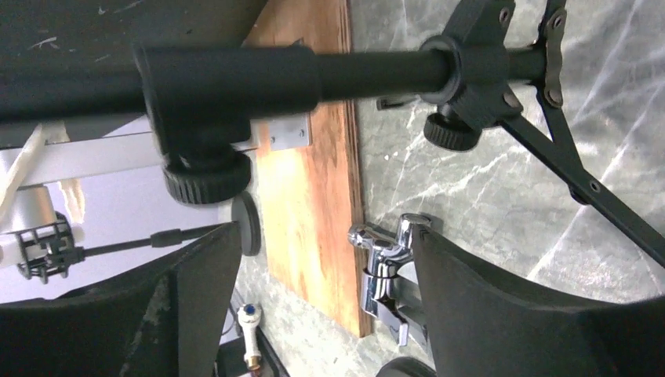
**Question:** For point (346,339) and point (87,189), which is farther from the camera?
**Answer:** Point (87,189)

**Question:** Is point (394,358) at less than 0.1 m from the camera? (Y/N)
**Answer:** N

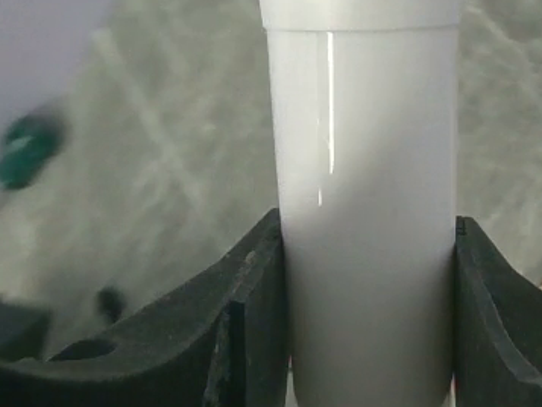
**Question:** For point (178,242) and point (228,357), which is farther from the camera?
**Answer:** Point (178,242)

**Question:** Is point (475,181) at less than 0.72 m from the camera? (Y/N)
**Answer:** Y

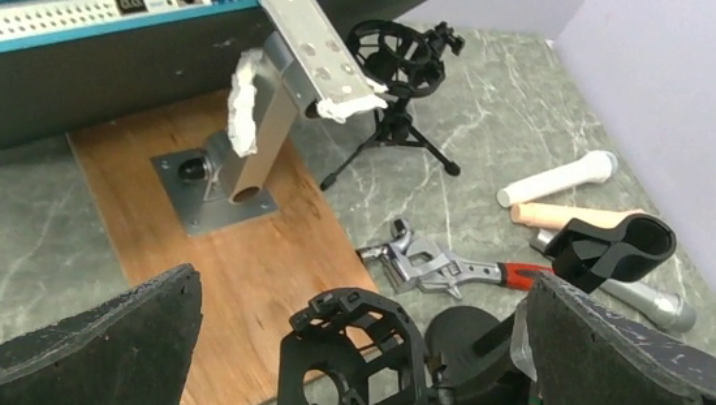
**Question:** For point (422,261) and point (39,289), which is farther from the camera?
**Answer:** Point (422,261)

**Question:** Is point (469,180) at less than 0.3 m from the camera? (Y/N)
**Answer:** N

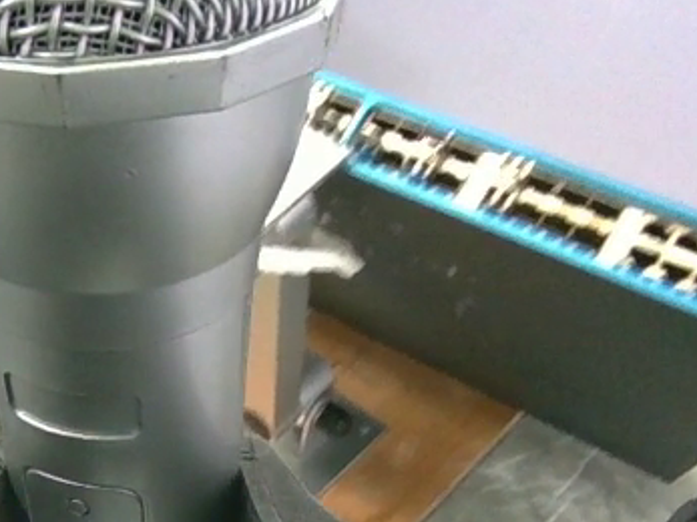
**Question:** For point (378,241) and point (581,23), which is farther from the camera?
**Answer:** Point (581,23)

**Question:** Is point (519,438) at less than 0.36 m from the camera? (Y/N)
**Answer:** N

